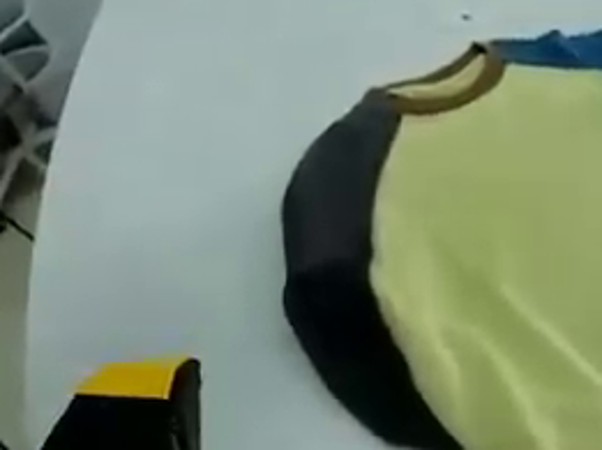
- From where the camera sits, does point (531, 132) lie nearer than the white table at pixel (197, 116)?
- yes
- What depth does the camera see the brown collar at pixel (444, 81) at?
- 0.397 meters
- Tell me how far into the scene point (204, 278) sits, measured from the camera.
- 0.322 meters
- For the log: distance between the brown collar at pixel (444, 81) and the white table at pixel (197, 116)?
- 0.233 meters
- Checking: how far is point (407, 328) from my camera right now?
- 0.244 meters
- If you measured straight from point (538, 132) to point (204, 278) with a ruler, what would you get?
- 0.262 meters
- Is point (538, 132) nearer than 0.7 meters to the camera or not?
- yes
